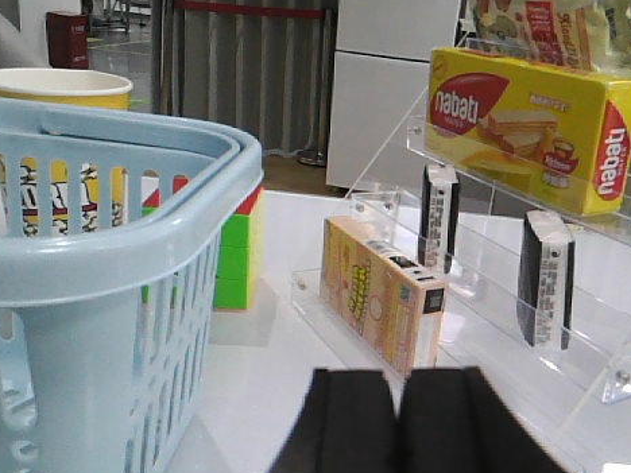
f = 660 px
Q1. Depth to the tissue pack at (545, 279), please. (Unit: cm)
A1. It's 40.0 centimetres away.

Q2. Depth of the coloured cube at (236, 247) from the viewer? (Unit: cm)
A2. I'd say 55.8 centimetres.

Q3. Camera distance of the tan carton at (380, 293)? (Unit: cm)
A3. The tan carton at (380, 293) sits about 50.1 centimetres away.

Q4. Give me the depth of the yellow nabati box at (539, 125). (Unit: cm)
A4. Looks like 46.8 centimetres.

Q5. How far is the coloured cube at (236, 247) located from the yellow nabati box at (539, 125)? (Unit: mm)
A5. roughly 265 millimetres

